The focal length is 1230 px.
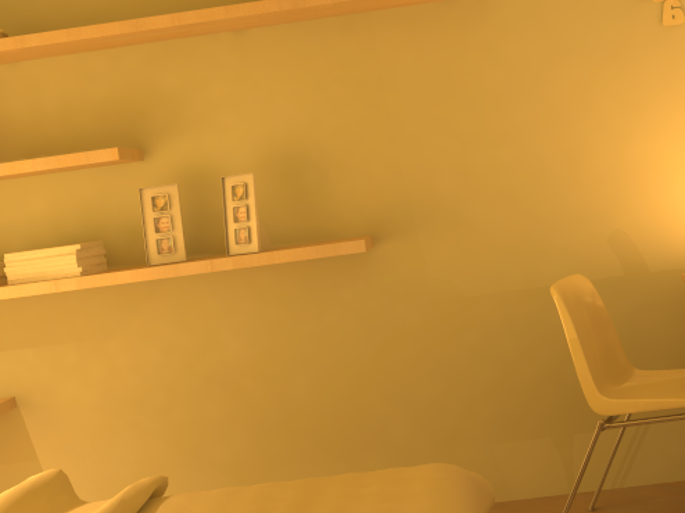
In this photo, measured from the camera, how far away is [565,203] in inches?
164

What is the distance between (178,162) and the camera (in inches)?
169

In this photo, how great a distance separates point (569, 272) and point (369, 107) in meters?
0.89

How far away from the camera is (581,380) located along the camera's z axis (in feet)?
11.5

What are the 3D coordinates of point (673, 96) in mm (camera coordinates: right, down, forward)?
(1118, -541, 4097)

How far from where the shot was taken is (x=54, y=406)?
4405mm

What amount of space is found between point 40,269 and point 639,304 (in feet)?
6.60

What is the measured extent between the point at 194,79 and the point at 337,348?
1.05 meters

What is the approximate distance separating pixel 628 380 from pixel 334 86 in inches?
55.1

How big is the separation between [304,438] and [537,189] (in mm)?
1185

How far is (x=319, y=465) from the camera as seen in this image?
4.31 meters

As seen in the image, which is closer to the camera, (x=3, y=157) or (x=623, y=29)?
(x=623, y=29)

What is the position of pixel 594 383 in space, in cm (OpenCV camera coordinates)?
(72, 36, 348)

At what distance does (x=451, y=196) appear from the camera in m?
4.20

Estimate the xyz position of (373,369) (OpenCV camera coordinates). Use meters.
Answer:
(0.11, 0.39, 4.27)

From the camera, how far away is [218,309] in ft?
14.2

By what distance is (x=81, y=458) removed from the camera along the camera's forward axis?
14.5 ft

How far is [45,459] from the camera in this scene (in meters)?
4.42

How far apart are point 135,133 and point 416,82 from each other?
995mm
